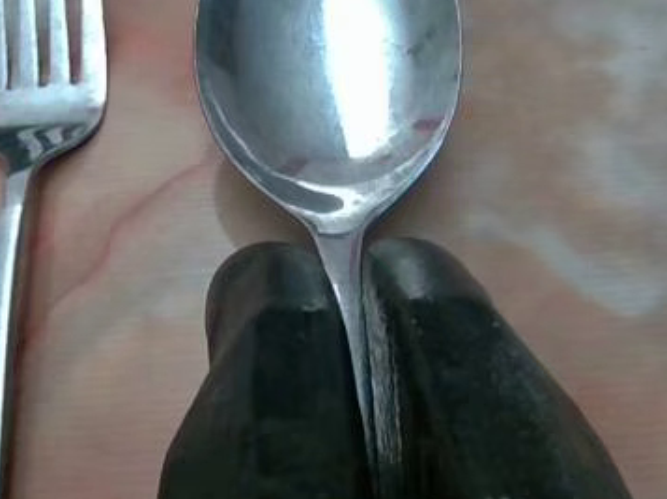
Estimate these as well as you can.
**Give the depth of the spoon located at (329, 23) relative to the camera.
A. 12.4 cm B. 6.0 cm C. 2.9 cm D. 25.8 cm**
A. 12.4 cm

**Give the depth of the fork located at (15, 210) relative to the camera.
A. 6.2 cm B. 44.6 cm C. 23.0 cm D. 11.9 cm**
D. 11.9 cm

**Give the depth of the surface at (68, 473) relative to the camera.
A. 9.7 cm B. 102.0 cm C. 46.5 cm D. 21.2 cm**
A. 9.7 cm

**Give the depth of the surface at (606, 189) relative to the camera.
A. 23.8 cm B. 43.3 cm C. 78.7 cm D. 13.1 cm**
D. 13.1 cm

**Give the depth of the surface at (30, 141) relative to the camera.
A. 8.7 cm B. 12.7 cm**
B. 12.7 cm

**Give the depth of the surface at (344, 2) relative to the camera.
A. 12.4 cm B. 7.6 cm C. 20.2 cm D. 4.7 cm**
A. 12.4 cm

